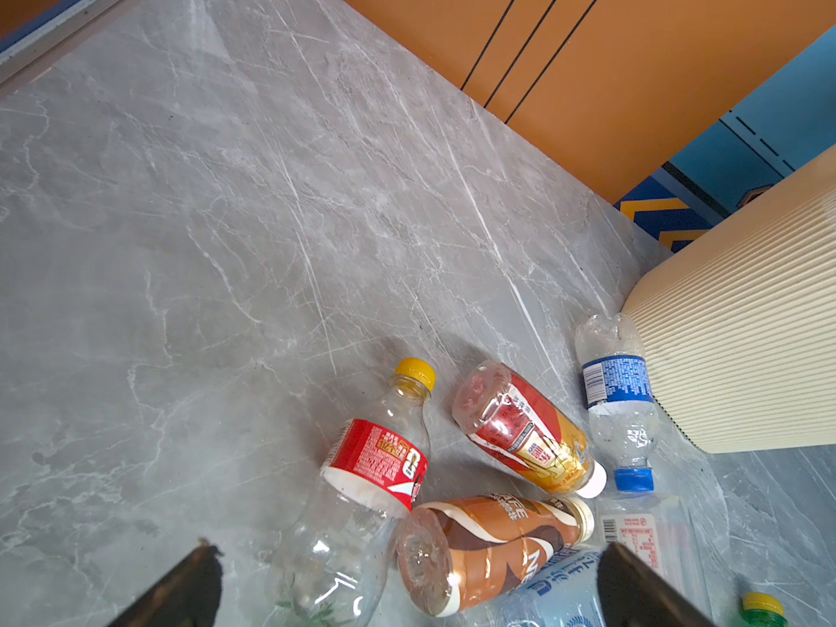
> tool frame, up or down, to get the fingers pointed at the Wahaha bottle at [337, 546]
Go down.
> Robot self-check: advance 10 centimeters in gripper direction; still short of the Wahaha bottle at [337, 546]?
No.
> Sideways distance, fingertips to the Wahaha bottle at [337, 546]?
3.6 centimeters to the left or so.
